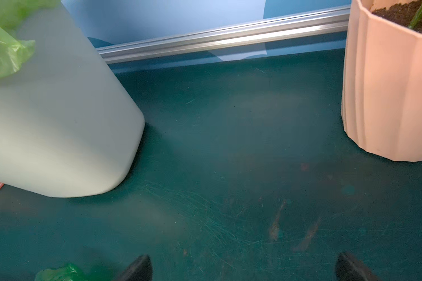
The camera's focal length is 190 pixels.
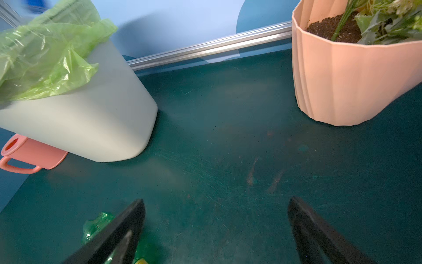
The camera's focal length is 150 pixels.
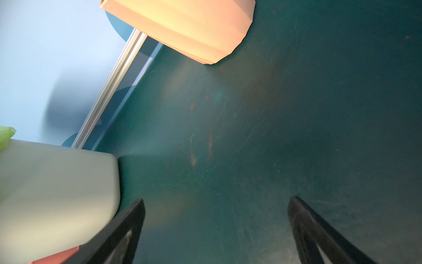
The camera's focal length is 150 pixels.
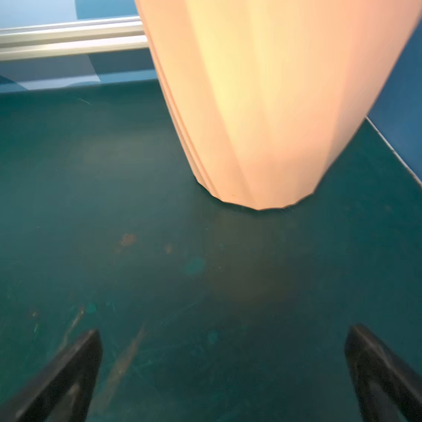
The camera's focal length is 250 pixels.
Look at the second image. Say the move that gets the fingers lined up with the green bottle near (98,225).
left: 22.2 cm and down: 21.6 cm

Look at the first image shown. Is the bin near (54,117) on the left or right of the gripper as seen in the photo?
left

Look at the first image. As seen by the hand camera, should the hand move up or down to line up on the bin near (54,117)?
up

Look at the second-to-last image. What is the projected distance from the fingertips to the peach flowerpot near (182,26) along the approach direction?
17.8 cm

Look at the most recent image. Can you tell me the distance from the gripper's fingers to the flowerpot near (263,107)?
11.8 cm

